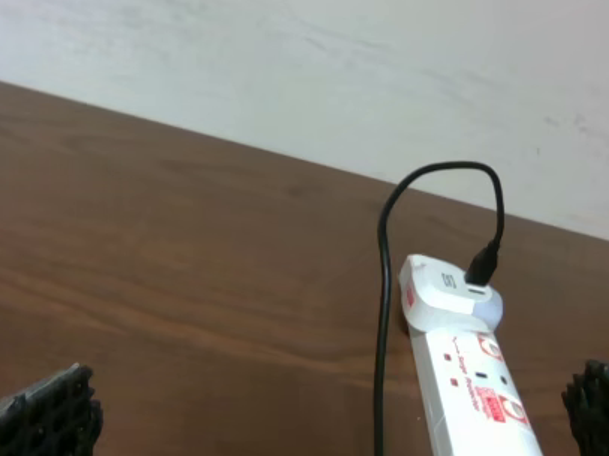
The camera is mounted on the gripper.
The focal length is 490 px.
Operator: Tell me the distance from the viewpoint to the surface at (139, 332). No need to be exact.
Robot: 0.32 metres
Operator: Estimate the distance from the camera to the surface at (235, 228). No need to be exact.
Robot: 0.45 metres
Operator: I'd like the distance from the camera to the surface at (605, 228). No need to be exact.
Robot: 0.64 metres
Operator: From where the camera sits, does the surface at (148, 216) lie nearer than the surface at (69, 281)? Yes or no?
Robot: no
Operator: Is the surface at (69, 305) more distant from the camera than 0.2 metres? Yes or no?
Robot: yes
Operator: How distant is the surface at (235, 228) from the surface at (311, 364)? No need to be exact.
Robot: 0.17 metres
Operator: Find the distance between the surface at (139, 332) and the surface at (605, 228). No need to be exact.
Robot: 0.62 metres
